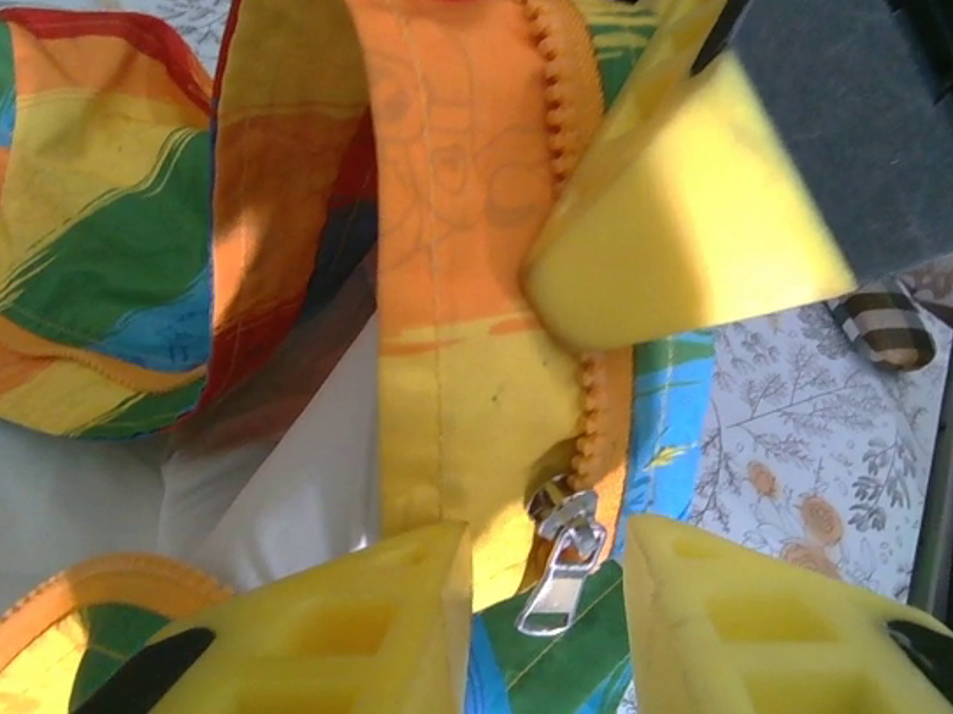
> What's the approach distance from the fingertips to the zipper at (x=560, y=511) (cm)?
0.9 cm
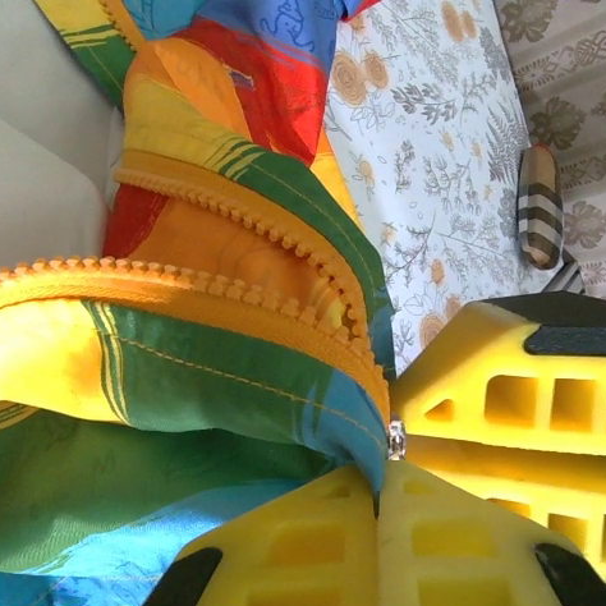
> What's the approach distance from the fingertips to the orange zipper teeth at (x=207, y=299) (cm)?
0.8 cm
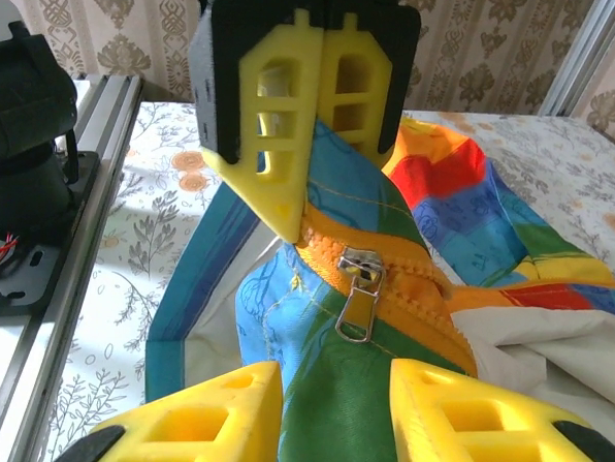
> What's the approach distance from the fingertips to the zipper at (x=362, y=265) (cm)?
2.0 cm
